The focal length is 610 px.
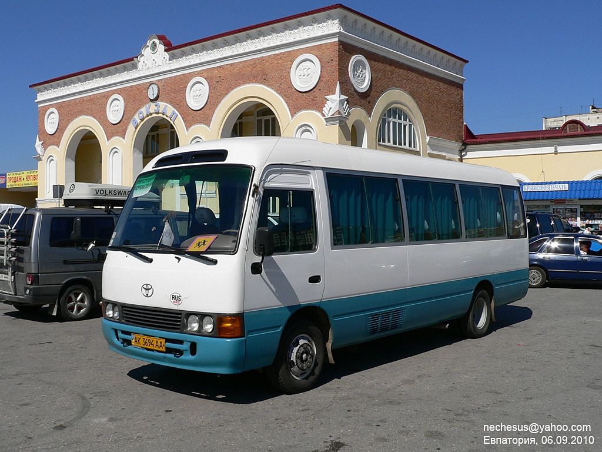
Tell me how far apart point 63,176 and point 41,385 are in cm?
2838

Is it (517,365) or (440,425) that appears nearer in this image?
(440,425)

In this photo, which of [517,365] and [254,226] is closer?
[254,226]

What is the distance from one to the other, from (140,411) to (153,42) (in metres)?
25.2

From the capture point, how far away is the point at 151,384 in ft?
21.6

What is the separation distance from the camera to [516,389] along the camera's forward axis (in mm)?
6398

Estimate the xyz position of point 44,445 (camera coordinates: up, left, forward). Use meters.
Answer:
(-1.74, 2.03, 4.80)

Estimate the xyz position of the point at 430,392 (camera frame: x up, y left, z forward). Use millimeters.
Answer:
(-1719, -1342, 6266)

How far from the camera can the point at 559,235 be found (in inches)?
661

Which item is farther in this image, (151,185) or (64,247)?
(64,247)

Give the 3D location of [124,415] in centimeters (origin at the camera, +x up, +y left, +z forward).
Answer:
(-173, 161, 553)

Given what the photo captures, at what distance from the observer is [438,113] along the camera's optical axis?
28047mm

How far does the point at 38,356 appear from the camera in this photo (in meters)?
8.05

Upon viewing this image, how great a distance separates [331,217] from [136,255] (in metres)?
2.10

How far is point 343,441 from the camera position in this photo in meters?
4.87

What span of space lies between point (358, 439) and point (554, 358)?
4054 millimetres

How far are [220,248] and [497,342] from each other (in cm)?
515

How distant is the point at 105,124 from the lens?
100ft

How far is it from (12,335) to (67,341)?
1226 millimetres

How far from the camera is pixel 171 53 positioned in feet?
89.2

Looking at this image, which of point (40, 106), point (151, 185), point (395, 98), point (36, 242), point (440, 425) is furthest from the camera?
point (40, 106)

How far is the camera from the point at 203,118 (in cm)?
2602

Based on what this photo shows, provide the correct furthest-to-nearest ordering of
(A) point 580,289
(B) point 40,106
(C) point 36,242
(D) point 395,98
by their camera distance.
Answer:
(B) point 40,106, (D) point 395,98, (A) point 580,289, (C) point 36,242
